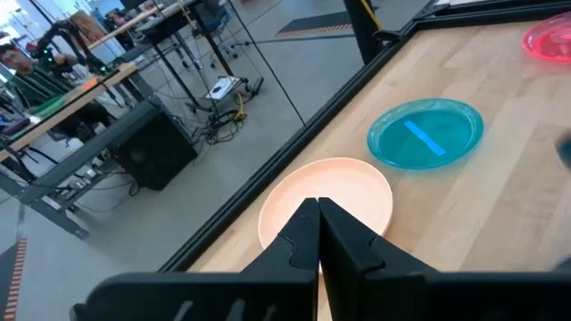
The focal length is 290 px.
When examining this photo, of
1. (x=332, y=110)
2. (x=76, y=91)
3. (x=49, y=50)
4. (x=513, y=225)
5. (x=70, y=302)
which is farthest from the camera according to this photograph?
(x=49, y=50)

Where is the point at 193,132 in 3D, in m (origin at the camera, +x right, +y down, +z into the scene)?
(-0.941, -0.312, 2.869)

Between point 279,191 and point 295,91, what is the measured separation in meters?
2.332

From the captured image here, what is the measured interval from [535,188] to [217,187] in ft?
6.453

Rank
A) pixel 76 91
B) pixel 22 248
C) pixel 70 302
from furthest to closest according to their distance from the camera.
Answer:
pixel 22 248 → pixel 76 91 → pixel 70 302

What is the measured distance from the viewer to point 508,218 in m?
0.299

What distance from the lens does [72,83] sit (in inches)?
91.66

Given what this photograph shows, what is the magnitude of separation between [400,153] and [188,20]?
272.2 cm

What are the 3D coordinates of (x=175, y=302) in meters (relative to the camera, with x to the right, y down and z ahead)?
(-0.014, 0.017, 0.036)

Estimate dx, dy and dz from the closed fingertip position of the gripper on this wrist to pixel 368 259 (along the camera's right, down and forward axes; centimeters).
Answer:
(0.7, 0.1, -4.8)

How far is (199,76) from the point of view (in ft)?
11.860

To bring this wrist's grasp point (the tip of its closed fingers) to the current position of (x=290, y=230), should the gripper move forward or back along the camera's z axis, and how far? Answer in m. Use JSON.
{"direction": "back", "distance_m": 0.034}

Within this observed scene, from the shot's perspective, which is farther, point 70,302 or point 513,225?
point 70,302

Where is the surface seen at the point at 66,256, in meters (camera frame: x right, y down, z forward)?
(-1.770, 0.740, 2.285)

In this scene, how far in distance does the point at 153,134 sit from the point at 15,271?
5.607 ft

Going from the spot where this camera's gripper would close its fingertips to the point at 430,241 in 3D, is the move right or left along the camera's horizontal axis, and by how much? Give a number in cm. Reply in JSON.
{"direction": "right", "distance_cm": 14.6}

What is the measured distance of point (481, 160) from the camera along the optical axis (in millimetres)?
361

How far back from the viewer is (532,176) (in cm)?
32.0

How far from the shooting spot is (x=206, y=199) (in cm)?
206.1

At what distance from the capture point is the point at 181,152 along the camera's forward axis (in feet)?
8.052

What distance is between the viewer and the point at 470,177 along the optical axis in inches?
13.78

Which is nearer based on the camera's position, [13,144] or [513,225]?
[513,225]

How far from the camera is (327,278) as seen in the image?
8.5cm

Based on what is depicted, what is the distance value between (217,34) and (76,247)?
2549 mm

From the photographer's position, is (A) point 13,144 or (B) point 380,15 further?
(B) point 380,15

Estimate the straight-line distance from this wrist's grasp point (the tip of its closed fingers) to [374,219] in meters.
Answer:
0.276

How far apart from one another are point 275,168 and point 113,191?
9.231 ft
